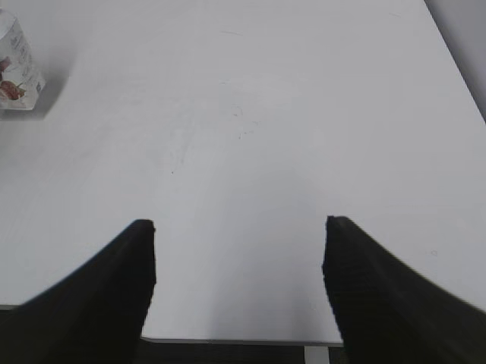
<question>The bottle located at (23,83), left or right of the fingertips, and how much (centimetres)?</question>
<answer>left: 23.0</answer>
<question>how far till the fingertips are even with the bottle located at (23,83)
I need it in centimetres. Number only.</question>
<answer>31.5</answer>
